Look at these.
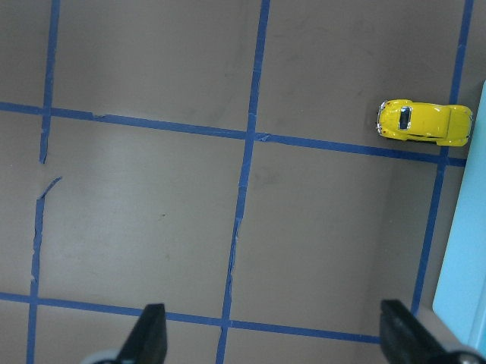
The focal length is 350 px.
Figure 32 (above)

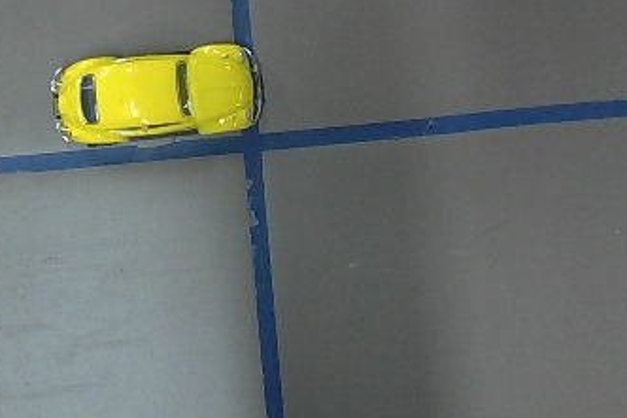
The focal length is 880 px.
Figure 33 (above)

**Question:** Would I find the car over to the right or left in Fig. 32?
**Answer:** right

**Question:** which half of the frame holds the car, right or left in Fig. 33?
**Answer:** left

